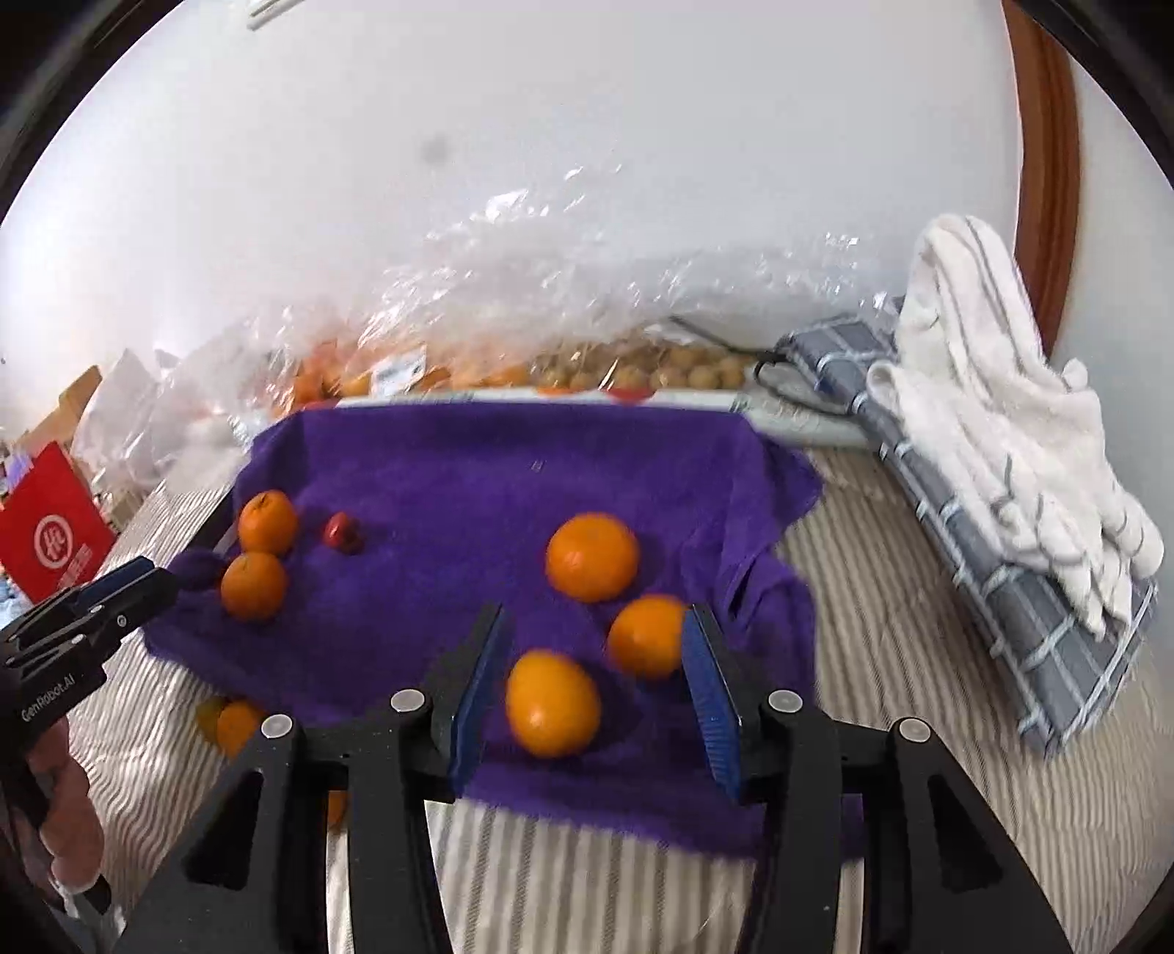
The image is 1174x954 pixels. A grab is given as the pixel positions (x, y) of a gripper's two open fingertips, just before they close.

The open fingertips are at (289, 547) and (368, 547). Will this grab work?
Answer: No

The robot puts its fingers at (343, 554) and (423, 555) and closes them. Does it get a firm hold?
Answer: No

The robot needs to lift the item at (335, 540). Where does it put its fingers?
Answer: [[326, 565], [372, 522]]

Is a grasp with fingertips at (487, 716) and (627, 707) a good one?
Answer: Yes

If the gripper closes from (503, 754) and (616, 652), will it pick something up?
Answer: No

